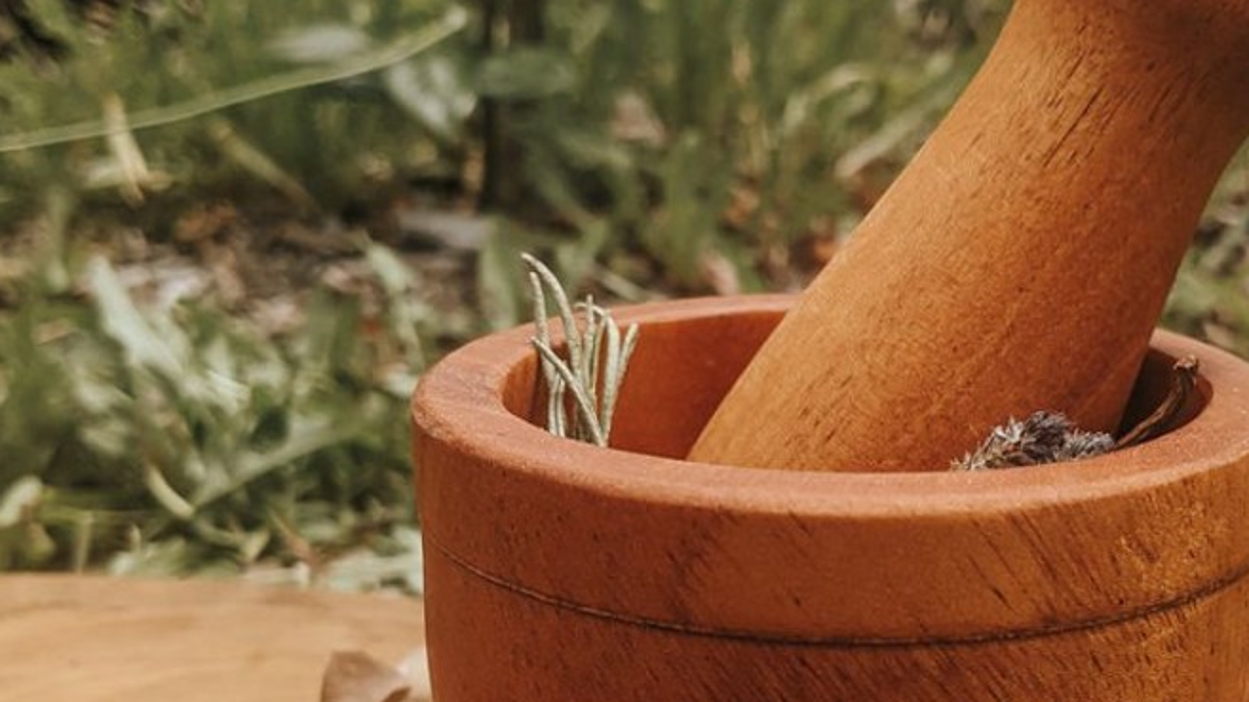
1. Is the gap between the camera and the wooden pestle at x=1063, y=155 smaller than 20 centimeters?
Nope
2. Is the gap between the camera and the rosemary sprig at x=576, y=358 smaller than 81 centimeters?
Yep
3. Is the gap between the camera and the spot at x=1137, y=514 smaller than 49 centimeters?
Yep
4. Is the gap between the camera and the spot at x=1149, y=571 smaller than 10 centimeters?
Nope
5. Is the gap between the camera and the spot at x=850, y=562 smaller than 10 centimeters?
Nope
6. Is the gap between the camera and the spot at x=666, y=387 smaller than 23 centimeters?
Nope
